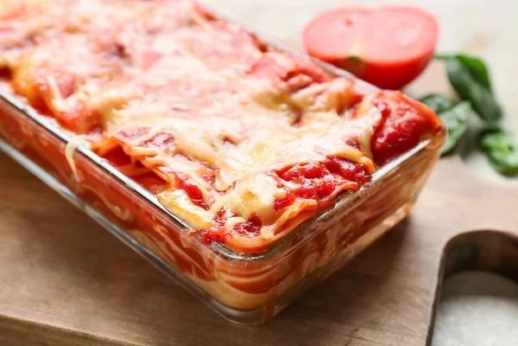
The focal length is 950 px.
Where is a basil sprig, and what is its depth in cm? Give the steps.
Location: (476, 104)
Endpoints: (445, 55), (508, 175)
Apparent size = √((508 - 445)² + (175 - 55)²) = 136 px
Physical size ≈ 7.0 cm
Depth = focal length × physical size / apparent size = 950 × 7.0 / 136 = 48.9 cm
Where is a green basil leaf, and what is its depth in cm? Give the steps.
Location: (472, 91)
Endpoints: (446, 60), (497, 120)
Apparent size = √((497 - 446)² + (120 - 60)²) = 79 px
Physical size ≈ 4.1 cm
Depth = focal length × physical size / apparent size = 950 × 4.1 / 79 = 49.3 cm
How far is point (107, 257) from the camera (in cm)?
41.8
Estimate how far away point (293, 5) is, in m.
0.627
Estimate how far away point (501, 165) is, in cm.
47.0
